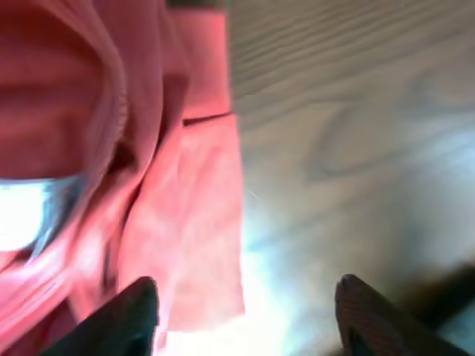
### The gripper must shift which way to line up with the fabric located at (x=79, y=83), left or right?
Left

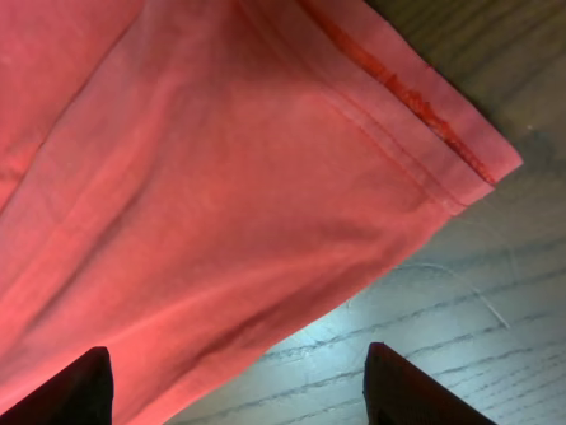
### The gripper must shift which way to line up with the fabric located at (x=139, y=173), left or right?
Left

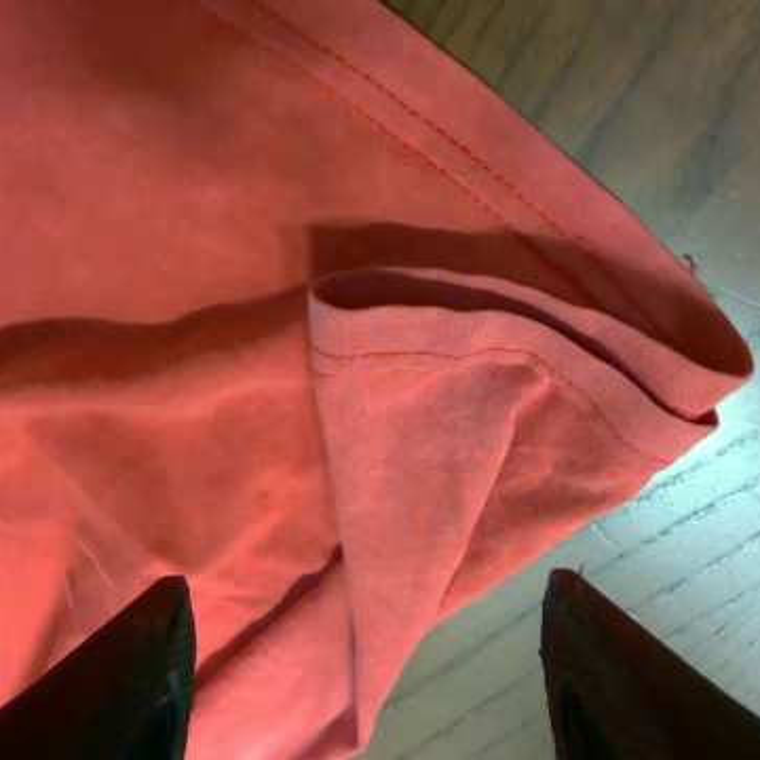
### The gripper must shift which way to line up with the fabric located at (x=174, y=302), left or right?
Left

